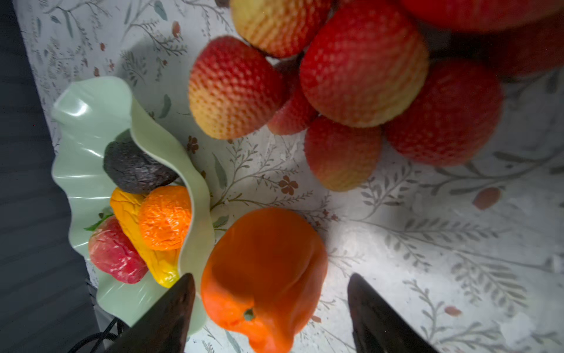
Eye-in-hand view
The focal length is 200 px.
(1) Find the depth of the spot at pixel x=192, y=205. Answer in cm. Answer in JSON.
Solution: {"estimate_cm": 10.9}
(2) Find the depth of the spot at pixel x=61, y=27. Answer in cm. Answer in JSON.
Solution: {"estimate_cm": 29.1}
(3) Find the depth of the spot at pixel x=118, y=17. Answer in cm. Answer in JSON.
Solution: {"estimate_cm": 21.3}
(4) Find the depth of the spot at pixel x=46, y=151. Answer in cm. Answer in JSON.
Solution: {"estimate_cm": 45.3}
